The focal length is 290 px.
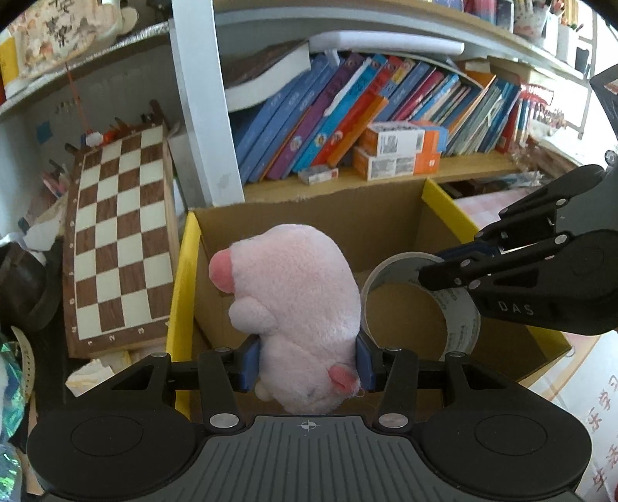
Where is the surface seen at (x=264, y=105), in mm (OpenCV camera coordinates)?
(-62, -221, 351)

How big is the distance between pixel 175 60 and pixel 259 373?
29.3cm

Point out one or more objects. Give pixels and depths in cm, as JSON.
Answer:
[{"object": "pink plush pig", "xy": [294, 309], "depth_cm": 12.7}, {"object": "cardboard box", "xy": [347, 216], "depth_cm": 26.9}]

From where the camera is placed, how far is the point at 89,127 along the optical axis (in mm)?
402

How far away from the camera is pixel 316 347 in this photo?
125 mm

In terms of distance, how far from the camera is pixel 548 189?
131mm

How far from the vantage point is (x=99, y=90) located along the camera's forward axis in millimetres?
370

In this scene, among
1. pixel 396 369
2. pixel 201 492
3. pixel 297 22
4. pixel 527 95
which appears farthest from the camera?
pixel 527 95

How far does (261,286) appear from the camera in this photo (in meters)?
0.130

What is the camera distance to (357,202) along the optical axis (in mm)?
262

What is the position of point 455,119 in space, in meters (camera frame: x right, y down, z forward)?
(0.273, -0.277, 0.441)

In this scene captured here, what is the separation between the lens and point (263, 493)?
0.128ft

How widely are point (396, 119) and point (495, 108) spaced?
0.275 metres

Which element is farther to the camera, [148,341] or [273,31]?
[273,31]

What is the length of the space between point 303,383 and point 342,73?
1.317ft

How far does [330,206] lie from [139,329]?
0.212m

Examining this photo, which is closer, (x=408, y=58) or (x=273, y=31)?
(x=408, y=58)

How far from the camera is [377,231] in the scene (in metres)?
0.283
